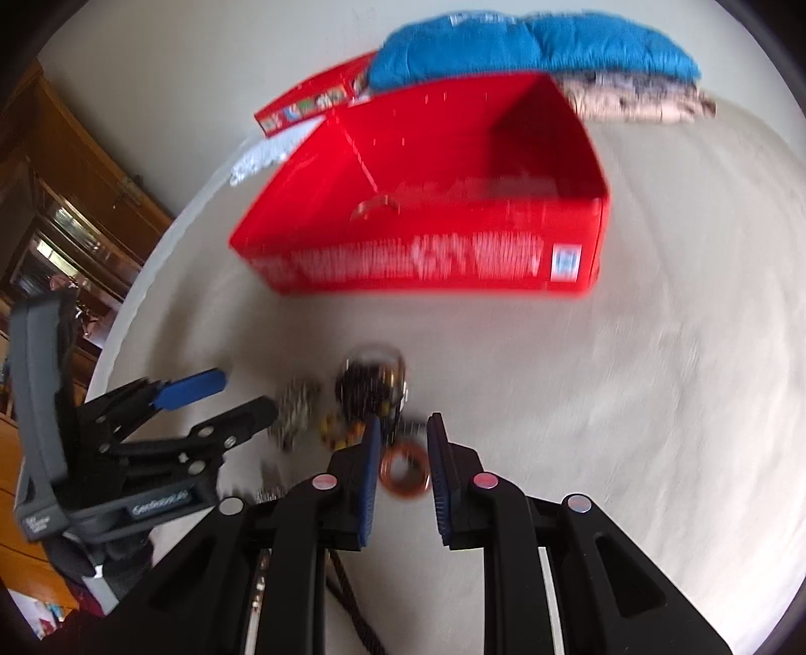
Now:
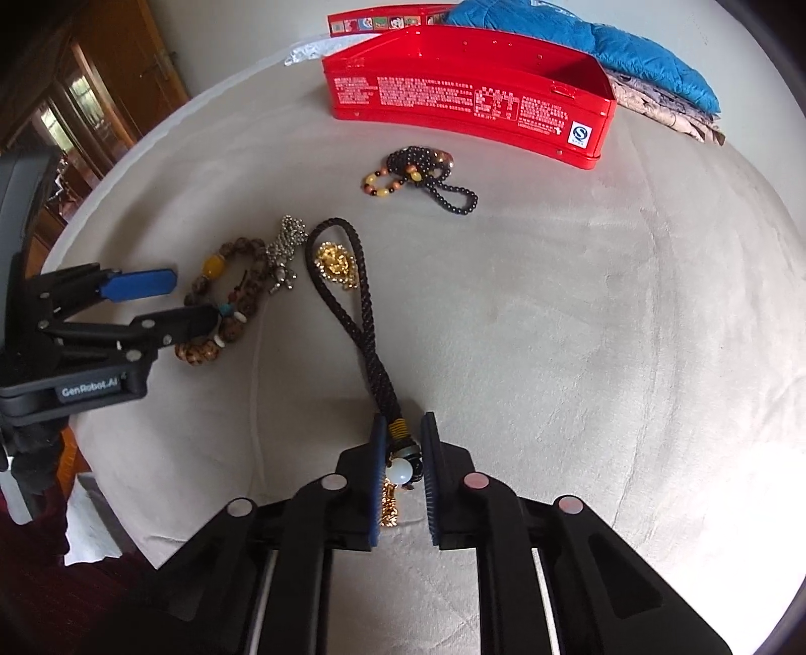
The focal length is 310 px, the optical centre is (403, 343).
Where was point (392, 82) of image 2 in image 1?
[312, 256]
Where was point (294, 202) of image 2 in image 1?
[261, 451]
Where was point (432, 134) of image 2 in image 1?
[377, 309]
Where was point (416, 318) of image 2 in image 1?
[394, 597]
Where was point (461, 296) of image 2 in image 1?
[433, 575]
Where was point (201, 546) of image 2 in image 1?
on the gripper
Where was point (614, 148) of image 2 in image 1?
[612, 222]
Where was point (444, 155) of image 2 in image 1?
[391, 374]
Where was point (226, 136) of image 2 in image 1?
[187, 320]
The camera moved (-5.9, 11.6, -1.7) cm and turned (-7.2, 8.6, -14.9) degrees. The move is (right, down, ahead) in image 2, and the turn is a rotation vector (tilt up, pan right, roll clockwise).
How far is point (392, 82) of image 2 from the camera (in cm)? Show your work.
Match in image 1: (312, 256)
Lens distortion: too large to triangulate
Depth by eye ≈ 18.5 cm
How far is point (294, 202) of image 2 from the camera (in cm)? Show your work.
Match in image 1: (261, 451)
Lens distortion: too large to triangulate
Depth by eye ≈ 18.7 cm
